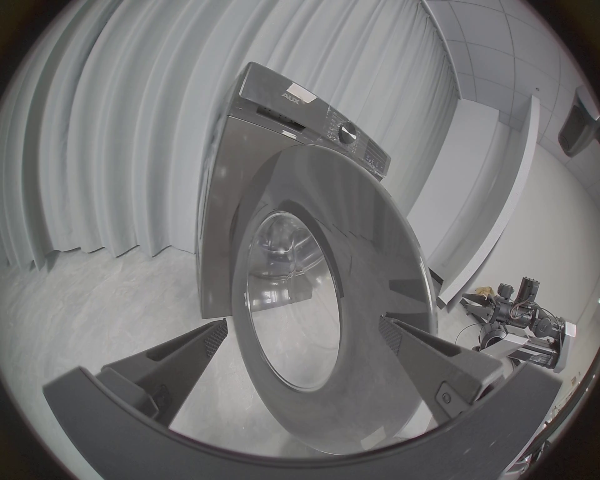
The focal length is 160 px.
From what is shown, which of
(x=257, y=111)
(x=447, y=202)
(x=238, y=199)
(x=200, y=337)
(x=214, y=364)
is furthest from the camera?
(x=447, y=202)

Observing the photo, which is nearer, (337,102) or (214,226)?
(214,226)

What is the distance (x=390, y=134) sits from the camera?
1116mm

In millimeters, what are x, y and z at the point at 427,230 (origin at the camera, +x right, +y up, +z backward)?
(1969, 133, -2088)

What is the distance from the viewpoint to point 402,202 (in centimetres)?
194.3

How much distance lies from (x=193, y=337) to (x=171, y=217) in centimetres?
90.4

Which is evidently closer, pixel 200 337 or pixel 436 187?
pixel 200 337

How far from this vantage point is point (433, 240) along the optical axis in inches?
79.83

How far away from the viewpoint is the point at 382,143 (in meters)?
1.142

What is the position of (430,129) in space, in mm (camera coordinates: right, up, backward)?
(1580, 1315, -1362)

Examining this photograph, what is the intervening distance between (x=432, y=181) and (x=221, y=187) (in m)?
2.840

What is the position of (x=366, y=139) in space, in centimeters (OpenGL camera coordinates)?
(21.5, 31.8, -44.3)

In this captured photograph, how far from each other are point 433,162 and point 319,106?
2.570 metres

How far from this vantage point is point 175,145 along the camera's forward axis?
1.815ft

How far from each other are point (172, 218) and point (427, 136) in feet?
8.378

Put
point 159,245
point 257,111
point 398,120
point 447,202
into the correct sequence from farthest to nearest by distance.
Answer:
1. point 447,202
2. point 398,120
3. point 159,245
4. point 257,111

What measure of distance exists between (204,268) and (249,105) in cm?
43.0

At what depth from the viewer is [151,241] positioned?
66.1 cm

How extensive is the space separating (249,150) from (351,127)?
283 mm

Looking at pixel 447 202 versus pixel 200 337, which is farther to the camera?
pixel 447 202

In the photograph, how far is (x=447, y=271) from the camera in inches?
77.75

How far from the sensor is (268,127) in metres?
0.302

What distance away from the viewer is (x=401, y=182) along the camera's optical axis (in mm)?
1631
